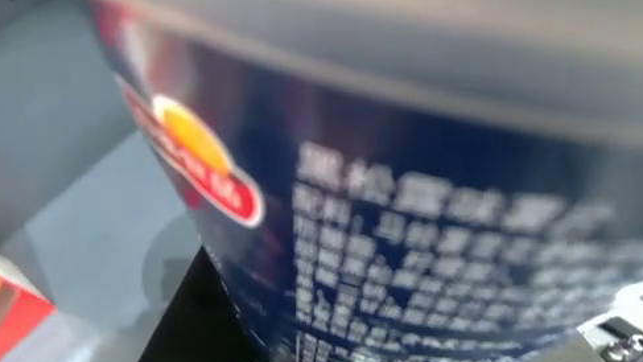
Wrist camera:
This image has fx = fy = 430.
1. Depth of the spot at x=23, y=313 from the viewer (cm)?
That's 20.8 cm.
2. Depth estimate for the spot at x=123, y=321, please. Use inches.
I'd say 8.9 in.
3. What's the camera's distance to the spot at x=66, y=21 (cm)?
That's 33.2 cm.
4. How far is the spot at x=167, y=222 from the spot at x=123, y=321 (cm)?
approx 6.0 cm
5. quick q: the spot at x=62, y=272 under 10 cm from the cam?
no
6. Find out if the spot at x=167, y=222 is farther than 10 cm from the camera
yes
